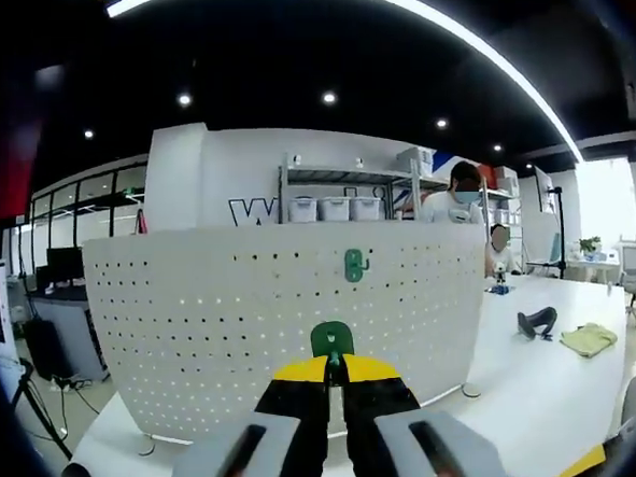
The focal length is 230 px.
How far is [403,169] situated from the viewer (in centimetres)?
285.0

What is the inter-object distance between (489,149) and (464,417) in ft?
15.90

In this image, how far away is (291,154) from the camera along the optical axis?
8.943 ft

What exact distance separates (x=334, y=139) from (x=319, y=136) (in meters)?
0.21

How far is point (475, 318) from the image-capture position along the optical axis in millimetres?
365

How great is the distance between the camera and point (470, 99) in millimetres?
2158

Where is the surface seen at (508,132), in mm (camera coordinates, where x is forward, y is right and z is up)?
(2634, 3315, 1947)

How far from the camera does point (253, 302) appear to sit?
0.885ft

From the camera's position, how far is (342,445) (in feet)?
0.88

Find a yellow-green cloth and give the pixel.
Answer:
(590,338)

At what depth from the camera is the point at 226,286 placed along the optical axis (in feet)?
0.86

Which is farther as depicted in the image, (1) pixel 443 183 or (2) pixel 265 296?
(1) pixel 443 183

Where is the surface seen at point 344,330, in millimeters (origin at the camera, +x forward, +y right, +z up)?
(123, 15, -53)

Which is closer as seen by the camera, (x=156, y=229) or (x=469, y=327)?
(x=469, y=327)

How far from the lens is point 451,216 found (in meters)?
1.37

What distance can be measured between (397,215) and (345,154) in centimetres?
108.0

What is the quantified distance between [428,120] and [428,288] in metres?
3.47

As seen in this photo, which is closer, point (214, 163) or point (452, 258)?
point (452, 258)

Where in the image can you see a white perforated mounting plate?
[251,320]
